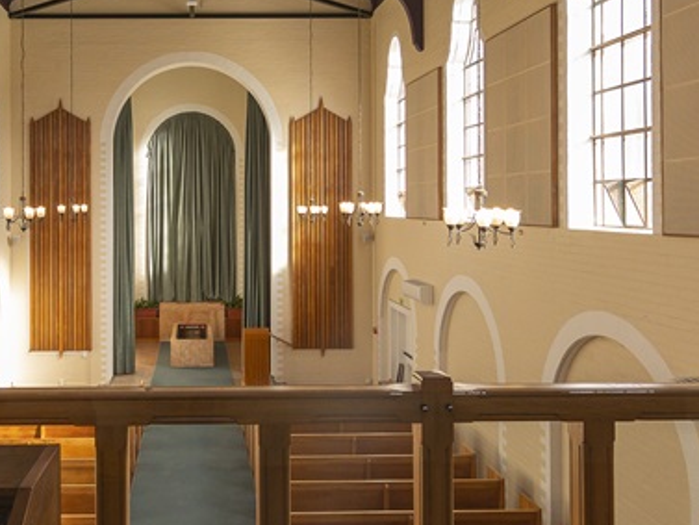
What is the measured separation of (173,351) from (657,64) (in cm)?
1151

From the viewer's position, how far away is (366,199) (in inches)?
585

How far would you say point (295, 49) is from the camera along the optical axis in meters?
14.8

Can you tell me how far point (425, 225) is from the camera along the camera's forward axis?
38.9 ft

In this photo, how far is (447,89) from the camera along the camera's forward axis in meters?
10.9

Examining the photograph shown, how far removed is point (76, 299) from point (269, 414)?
13.1 meters

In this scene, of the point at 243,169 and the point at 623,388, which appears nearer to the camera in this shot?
the point at 623,388

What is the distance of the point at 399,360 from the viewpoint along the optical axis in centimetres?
1361

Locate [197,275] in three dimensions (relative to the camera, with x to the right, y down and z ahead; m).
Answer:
(-3.13, 0.26, 20.20)

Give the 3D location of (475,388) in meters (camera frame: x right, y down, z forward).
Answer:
(0.28, 0.29, 2.39)

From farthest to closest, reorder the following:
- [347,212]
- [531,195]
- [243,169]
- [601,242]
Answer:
1. [243,169]
2. [347,212]
3. [531,195]
4. [601,242]

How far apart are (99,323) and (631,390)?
13258mm

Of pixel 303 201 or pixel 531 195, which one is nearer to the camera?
pixel 531 195

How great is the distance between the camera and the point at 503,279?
8.93 metres

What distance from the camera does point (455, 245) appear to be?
10.4 meters

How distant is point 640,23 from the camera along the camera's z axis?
679 centimetres

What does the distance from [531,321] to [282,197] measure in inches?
291

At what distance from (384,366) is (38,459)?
12.3m

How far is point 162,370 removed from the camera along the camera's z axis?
16374 millimetres

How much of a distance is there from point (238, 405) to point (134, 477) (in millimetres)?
8868

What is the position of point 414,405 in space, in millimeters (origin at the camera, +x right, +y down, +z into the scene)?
(134, 319, 2310)

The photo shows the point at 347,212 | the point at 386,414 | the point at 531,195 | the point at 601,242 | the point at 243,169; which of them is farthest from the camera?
the point at 243,169

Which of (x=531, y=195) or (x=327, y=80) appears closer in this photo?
(x=531, y=195)
